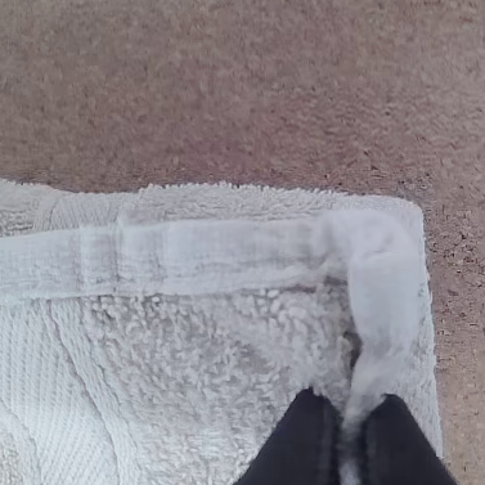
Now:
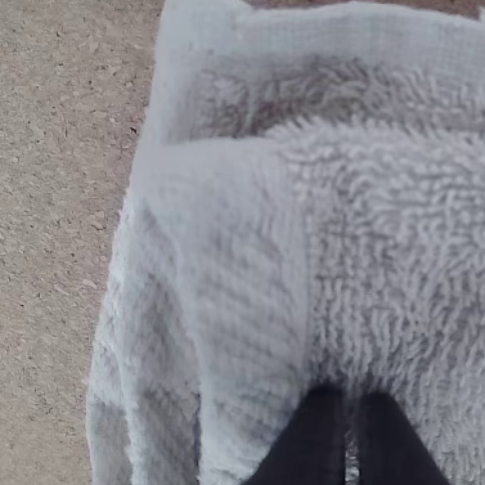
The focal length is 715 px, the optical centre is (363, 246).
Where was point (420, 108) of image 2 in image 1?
out of view
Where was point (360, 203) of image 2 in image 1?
out of view
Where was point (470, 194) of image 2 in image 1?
out of view
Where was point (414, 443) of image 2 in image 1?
on the gripper
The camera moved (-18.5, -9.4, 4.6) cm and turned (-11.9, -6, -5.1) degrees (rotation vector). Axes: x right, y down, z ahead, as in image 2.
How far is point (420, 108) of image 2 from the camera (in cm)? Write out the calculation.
Same point in image 1: out of view, so can't triangulate
Depth ≈ 10.4 cm
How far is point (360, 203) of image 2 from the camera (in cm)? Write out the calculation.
Same point in image 1: out of view, so can't triangulate
Depth ≈ 9.5 cm
